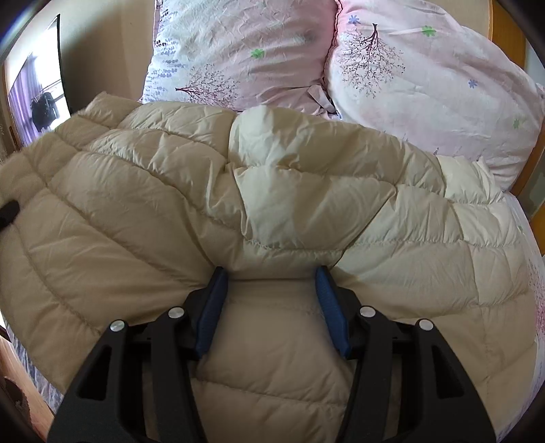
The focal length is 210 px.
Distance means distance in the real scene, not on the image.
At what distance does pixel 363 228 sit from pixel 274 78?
0.322 meters

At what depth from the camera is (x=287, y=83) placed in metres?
0.313

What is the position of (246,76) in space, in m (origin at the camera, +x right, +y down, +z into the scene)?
(-0.042, -0.255, 0.301)

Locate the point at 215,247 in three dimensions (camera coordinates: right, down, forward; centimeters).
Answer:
(-3.1, 1.3, 11.3)

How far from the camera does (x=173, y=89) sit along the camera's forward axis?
1.111 ft

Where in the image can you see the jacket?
(273,191)

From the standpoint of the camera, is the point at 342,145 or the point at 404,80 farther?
the point at 404,80

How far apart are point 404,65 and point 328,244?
13.74 inches

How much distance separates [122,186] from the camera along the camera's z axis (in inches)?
4.35

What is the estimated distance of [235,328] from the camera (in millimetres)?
94

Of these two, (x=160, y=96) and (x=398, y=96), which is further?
(x=160, y=96)

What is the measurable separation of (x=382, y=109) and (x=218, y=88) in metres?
0.295

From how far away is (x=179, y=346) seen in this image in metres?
0.059

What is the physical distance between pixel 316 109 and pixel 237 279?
1.141 feet

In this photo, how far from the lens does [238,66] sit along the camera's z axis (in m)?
0.294

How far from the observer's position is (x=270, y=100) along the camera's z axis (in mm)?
327

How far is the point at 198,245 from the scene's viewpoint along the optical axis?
0.114 meters

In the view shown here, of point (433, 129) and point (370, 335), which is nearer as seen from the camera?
point (370, 335)
